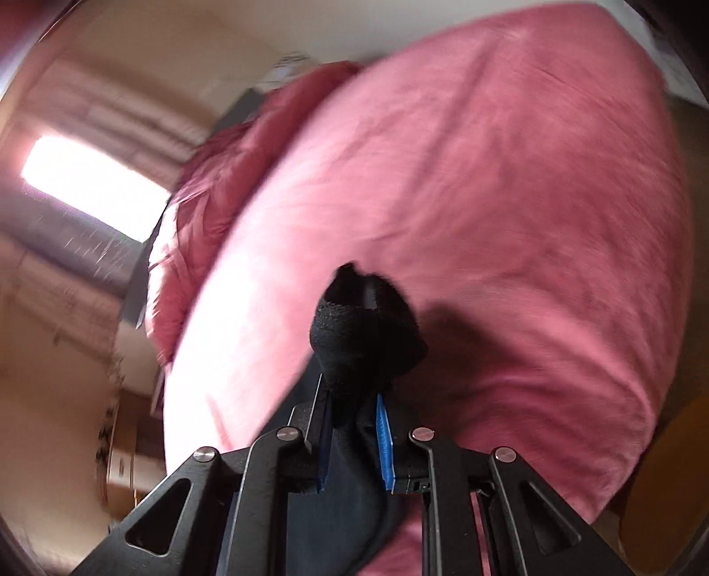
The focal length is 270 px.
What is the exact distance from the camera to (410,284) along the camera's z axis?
0.738ft

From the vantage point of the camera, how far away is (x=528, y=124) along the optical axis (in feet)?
0.590

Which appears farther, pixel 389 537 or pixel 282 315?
pixel 282 315

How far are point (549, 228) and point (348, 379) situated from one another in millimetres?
168

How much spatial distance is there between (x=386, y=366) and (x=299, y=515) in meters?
0.199

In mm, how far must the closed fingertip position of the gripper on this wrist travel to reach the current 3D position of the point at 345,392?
23

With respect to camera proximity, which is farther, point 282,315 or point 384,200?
point 282,315

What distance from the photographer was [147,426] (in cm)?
170.1

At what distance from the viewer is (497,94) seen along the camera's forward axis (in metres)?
0.221

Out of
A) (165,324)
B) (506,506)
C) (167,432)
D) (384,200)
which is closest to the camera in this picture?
(506,506)

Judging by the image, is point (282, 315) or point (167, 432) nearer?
point (282, 315)

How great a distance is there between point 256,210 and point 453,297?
74.7 centimetres

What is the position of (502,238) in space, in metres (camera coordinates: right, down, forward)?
(0.111, -0.052, 0.174)

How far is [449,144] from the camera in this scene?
0.252 m

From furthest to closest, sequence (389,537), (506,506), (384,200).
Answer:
1. (384,200)
2. (389,537)
3. (506,506)

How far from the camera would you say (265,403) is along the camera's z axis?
12.17 inches

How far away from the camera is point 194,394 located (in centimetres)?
57.2

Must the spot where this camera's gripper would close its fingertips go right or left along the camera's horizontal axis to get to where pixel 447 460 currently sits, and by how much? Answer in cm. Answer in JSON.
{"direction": "right", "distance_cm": 2.5}

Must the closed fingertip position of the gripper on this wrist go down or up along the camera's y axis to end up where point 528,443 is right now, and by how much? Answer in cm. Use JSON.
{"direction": "down", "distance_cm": 3.8}

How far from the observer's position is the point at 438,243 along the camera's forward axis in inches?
8.59

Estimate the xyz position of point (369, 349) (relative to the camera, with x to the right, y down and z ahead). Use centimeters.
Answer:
(0.7, 1.6, 10.3)

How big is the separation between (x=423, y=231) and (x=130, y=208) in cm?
201.8

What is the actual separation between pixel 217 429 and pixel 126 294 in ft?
5.764

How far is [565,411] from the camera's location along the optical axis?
107 mm

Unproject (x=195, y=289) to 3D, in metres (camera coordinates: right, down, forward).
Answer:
(-0.661, -0.078, 1.029)

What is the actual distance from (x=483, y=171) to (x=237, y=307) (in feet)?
1.599

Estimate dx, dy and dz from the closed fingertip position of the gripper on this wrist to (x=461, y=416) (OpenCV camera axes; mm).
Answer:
(66, 29, 19)
